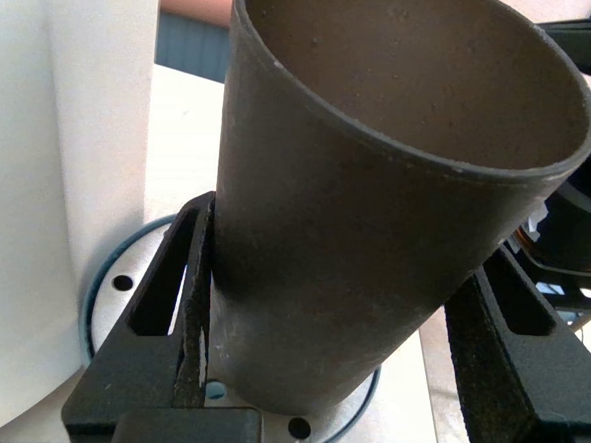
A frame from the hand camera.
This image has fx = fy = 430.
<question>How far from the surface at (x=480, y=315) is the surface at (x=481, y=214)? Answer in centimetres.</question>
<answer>My estimate is 4.2 centimetres.</answer>
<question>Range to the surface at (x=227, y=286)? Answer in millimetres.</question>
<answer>Close to 129 millimetres.</answer>
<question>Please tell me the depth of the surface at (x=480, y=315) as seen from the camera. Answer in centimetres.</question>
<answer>Roughly 10.8 centimetres from the viewpoint.</answer>
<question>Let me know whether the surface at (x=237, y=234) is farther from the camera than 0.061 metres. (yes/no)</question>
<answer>Yes.</answer>
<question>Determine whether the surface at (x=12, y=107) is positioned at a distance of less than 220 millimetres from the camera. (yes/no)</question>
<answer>Yes.</answer>
